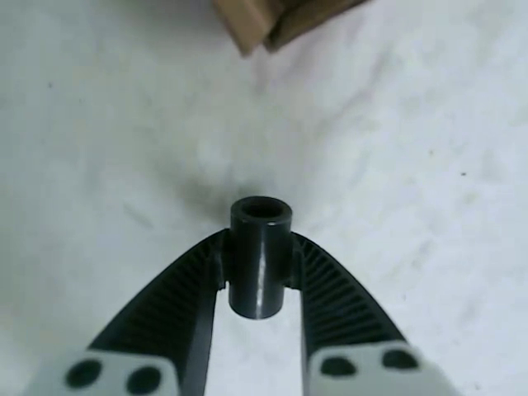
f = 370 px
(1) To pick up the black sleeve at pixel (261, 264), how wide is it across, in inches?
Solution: About 0.8 inches.
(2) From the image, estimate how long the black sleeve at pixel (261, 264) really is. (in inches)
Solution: About 1.6 inches.
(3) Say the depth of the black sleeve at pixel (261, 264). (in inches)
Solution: About 4.6 inches.
